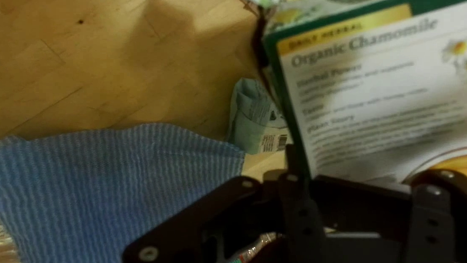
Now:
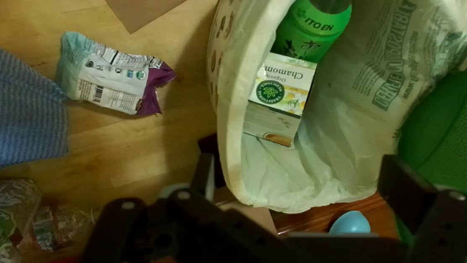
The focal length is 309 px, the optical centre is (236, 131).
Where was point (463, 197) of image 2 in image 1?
on the gripper
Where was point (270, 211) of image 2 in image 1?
out of view
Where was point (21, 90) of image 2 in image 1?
[193, 158]
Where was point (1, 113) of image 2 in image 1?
[176, 185]
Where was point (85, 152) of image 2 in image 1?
hidden
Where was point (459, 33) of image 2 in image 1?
out of view
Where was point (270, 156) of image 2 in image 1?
out of view
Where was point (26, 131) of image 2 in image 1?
[203, 193]
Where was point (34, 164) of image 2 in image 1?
hidden
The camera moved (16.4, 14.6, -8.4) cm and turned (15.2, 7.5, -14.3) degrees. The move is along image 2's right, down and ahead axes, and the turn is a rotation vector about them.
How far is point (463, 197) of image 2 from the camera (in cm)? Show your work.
Same point in image 1: it moves with the camera, so can't triangulate
Depth ≈ 11.4 cm
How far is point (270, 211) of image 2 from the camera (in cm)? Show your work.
Same point in image 1: out of view, so can't triangulate
Depth ≈ 48.7 cm
